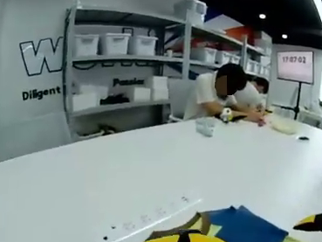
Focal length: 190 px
What is the depth value of the blue panel near [252, 235]? A rough figure will do.
Looks like 0.30 m.
From where this photo was taken, how far away is the collar near [195, 224]? A rough figure will do.
I'd estimate 0.35 m.
What's nearer the camera in this picture, the counter near [68, 196] or point [112, 88]?
Pretty sure it's the counter near [68, 196].
Find the distance between point [49, 193] and the camera. A rough figure will do.
0.44 m.
Find the distance between point [223, 230] and the camera. A rough figure will do.
Its depth is about 0.33 m.
Estimate the true distance between the counter near [68, 196] and the collar near [195, 224]. A rough figure will do.
roughly 0.35 m
Distance from camera to point [300, 80]: does it exceed 0.6 m? True or false?
true
Point [68, 72] closer than 0.71 m to the lens? True or false?
false
